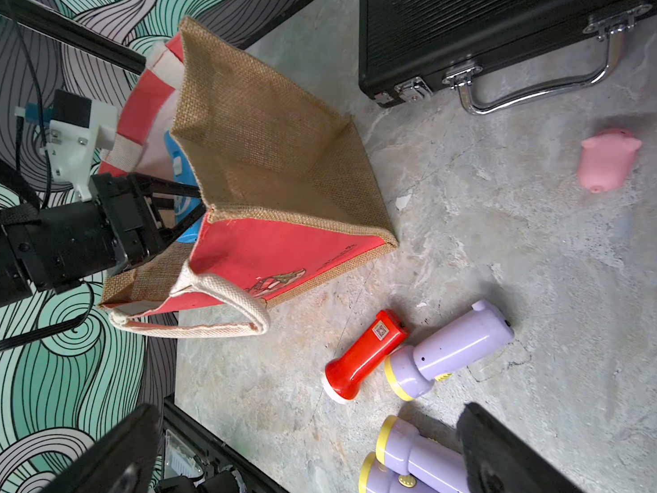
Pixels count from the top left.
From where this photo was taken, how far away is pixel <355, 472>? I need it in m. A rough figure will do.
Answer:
Maybe 0.38 m.
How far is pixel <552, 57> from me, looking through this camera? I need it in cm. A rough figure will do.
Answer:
It's roughly 29 cm from the lens.
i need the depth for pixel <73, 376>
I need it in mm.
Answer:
Somewhere near 557 mm.
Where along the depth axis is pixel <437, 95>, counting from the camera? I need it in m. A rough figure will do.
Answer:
Approximately 0.35 m.
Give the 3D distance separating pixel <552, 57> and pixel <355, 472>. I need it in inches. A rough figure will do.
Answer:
It's about 18 in.
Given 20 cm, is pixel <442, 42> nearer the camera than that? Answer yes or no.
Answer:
no
